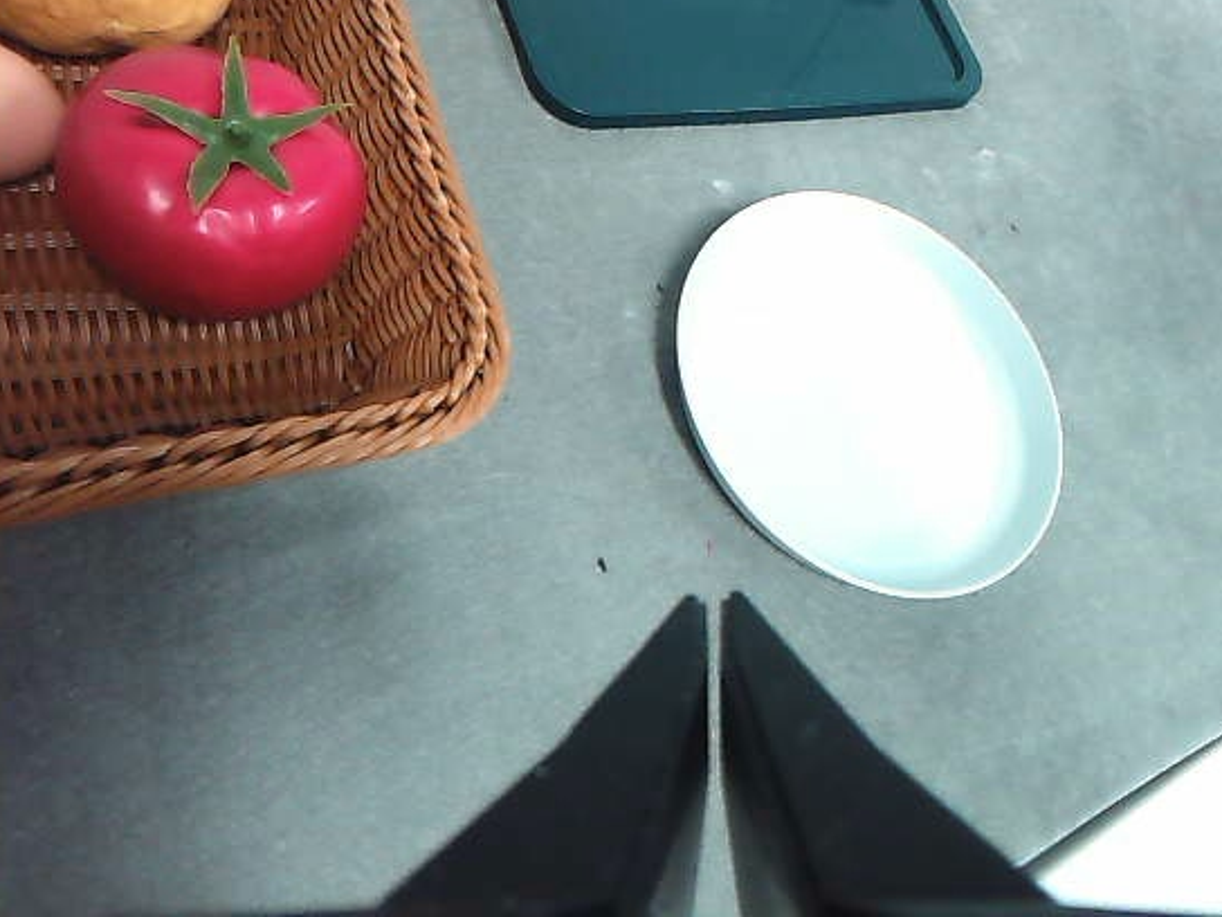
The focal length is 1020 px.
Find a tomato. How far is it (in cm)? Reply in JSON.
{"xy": [207, 174], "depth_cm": 27.9}
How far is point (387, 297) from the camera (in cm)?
33.9
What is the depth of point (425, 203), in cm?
32.5
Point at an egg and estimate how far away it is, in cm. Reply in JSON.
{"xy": [21, 109], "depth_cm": 30.3}
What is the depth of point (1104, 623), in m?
0.45
